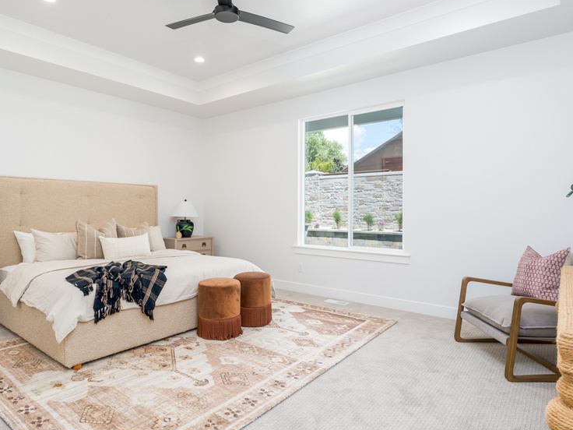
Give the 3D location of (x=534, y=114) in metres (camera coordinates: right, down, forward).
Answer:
(2.23, -0.90, 3.40)

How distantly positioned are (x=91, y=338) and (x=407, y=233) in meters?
3.20

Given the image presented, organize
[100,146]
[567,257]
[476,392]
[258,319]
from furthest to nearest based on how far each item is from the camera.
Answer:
[100,146] > [258,319] > [567,257] > [476,392]

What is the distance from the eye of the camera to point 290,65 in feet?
14.2

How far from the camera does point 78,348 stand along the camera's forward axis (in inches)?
97.3

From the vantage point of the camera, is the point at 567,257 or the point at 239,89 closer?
the point at 567,257

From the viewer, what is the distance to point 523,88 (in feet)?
11.3

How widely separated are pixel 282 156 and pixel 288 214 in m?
0.82

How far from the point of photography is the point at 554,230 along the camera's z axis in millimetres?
3311

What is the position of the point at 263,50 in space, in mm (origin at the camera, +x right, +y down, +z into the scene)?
(-268, -1880, 4203)

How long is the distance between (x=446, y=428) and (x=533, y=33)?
10.7ft

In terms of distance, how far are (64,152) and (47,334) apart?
2.62 meters

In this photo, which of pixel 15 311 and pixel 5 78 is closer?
pixel 15 311

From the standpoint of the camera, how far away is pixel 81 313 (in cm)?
247

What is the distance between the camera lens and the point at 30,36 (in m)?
3.59

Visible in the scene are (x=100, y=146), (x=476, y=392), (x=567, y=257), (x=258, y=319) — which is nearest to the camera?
(x=476, y=392)

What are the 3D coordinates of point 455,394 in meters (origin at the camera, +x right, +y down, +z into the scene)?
(1.03, 1.10, 2.28)

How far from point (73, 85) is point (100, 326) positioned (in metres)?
3.26

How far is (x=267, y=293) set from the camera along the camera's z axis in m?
3.51

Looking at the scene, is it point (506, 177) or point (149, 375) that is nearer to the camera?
point (149, 375)

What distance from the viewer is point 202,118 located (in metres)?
6.07

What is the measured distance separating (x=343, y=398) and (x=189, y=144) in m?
4.72

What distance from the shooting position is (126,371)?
247 centimetres
